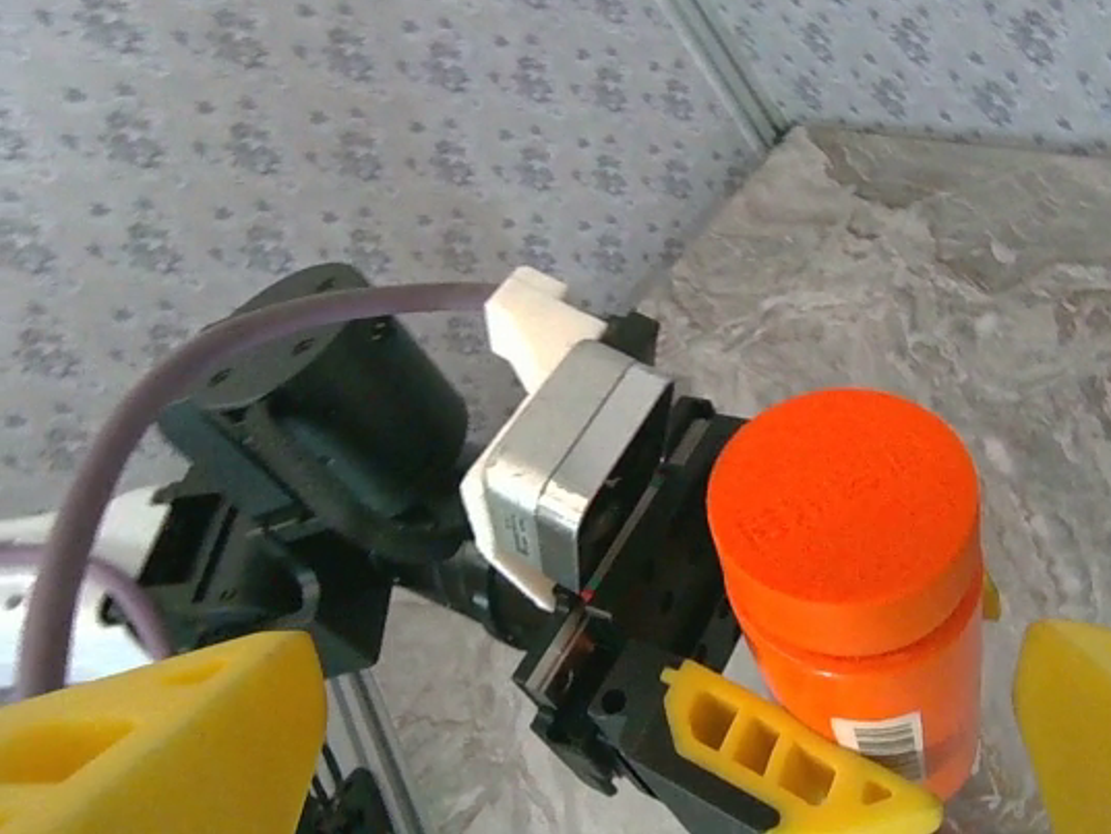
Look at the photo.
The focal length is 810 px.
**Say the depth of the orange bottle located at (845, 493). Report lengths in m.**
0.147m

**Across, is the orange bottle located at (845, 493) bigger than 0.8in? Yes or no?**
yes

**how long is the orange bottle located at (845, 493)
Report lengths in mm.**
76mm

